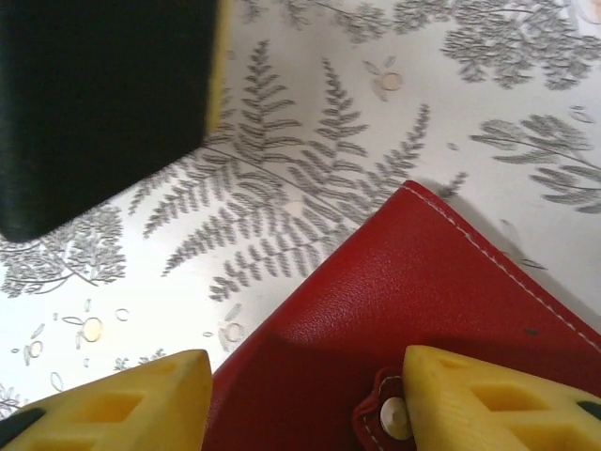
Question: does pixel (231, 135) exceed 300 mm in distance from the camera
Answer: No

Question: What distance separates pixel (530, 232) from the camera?
Answer: 110 mm

Question: Find the distance between pixel (278, 43) and the camera.
Answer: 149 mm

Question: how far away is pixel (149, 344) from the camera in this shot
Answer: 130 mm

Question: Give me the range from the camera to pixel (441, 419).
Answer: 71 mm

Question: depth from camera for pixel (466, 31)
Answer: 131 mm

